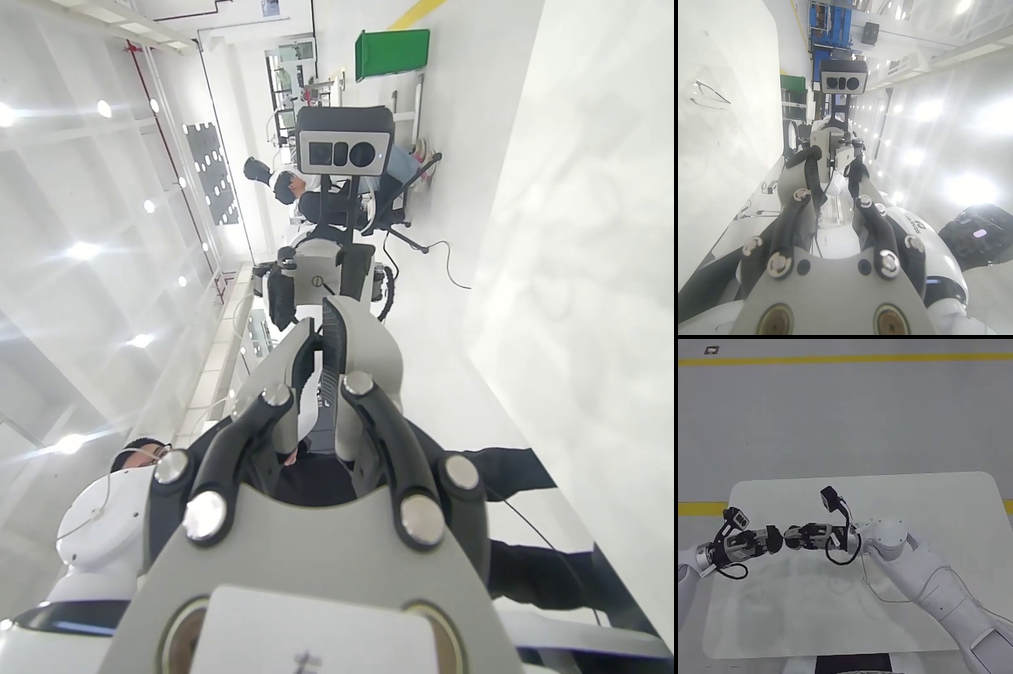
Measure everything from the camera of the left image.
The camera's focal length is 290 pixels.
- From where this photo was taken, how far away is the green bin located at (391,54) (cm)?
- Approximately 191.4 cm.
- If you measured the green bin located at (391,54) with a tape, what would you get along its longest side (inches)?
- Approximately 19.3 in.
